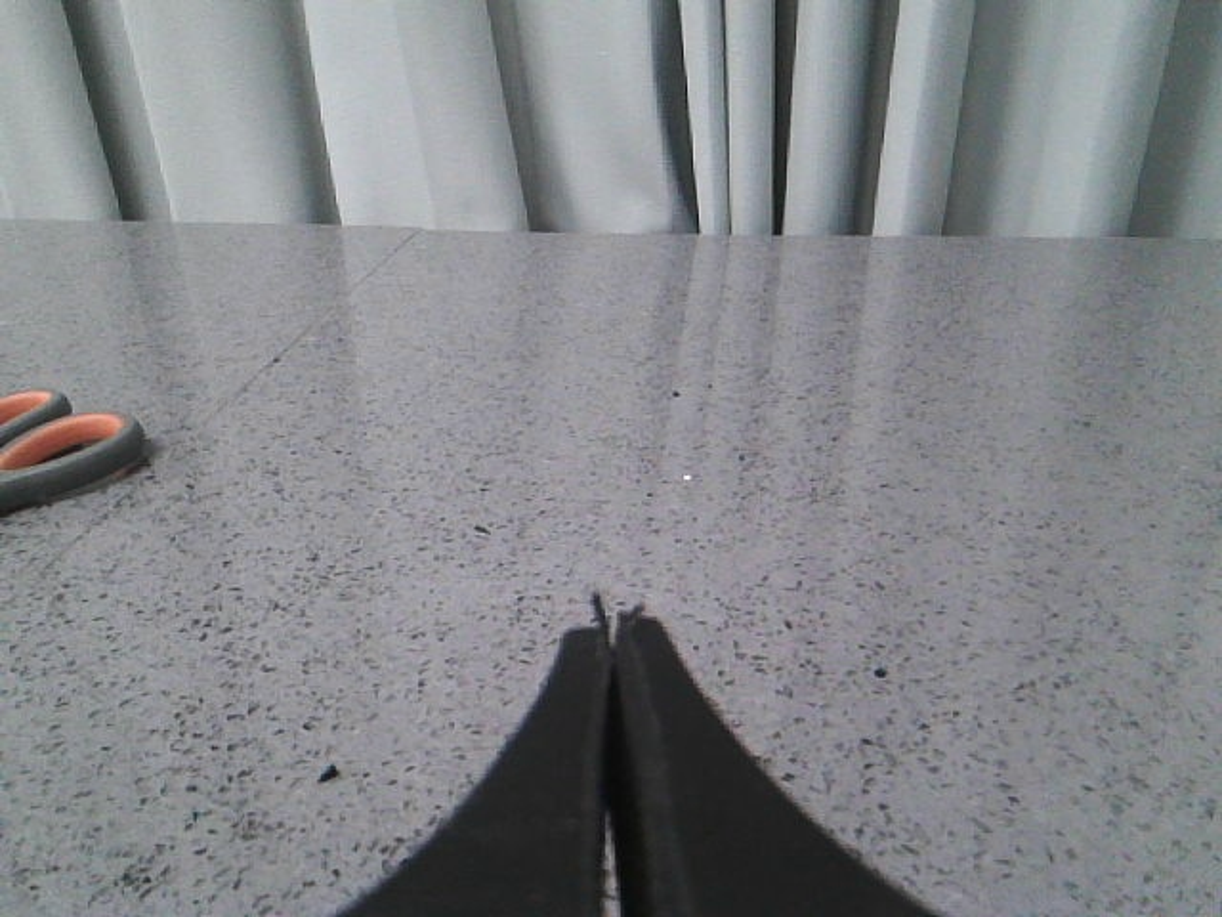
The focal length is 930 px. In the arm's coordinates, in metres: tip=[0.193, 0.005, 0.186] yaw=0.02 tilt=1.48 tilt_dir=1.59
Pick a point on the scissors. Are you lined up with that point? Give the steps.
Scissors: pixel (58, 449)
Spot straight below the gripper: below the picture
Error right in the picture: about -0.200 m
Error up in the picture: about 0.214 m
Picture right, in the arm's axes = (cos(yaw), sin(yaw)) = (cos(0.02), sin(0.02)) = (1.000, 0.020)
Picture up, in the arm's axes = (-sin(yaw), cos(yaw)) = (-0.020, 1.000)
Move = error right * picture right + error up * picture up = -0.200 * (1.000, 0.020) + 0.214 * (-0.020, 1.000) = (-0.204, 0.210) m
Goal = tip + move = (0.193, 0.005) + (-0.204, 0.210) = (-0.011, 0.215) m
Distance to move = sqrt((-0.204)^2 + 0.210^2) = 0.293 m
Lined up (within 0.02 m)? 0.293 >= 0.02, so no
